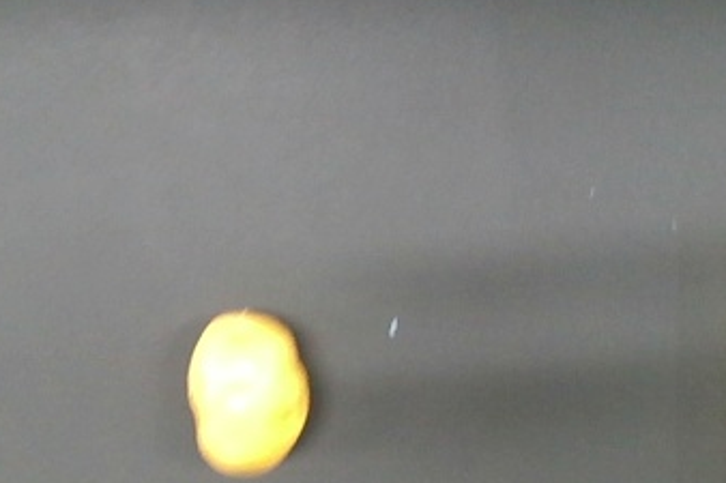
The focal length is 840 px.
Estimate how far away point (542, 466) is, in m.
0.53
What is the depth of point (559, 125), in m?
0.49
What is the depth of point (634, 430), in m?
0.52
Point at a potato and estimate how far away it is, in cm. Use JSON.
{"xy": [248, 391], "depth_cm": 47.6}
